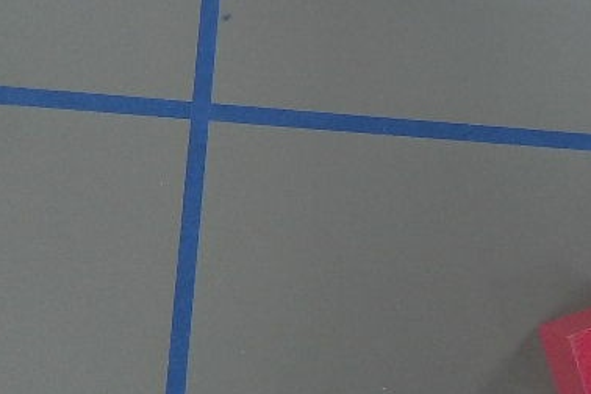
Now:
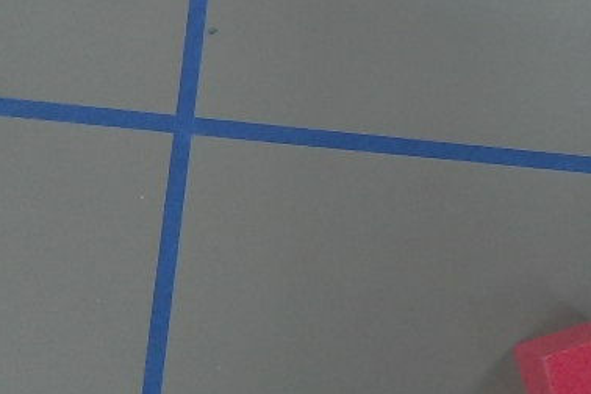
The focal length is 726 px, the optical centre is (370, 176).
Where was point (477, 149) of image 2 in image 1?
[495, 130]
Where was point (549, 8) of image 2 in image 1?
out of view
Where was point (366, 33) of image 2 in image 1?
[381, 16]
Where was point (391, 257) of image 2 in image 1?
[412, 240]
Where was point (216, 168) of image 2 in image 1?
[234, 154]
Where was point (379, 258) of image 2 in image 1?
[399, 242]
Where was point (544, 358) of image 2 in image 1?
[571, 336]
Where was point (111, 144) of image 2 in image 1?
[128, 132]
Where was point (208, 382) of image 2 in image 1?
[232, 369]
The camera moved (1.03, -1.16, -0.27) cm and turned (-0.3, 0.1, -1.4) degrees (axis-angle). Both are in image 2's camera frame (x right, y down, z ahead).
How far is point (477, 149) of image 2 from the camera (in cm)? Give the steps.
In image 1: (495, 130)
Lens distortion: small
Corrected for the turn = (495, 130) rotated by (0.3, -0.1, 1.4) degrees = (495, 129)
Disparity in y = 129 - 149 = -20 px
Pixels from centre = 129 - 176 = -47 px
Depth = (focal length * move down - pixels from centre * move ahead) / disparity = (726 * (-1.16) - (-47) * (-0.27)) / (-20) = (-842.16 - 12.69) / (-20) = -854.85 / (-20) = 42.7 cm
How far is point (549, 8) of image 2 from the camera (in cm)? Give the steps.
In image 1: out of view, so can't triangulate
Depth by eye: about 43.9 cm
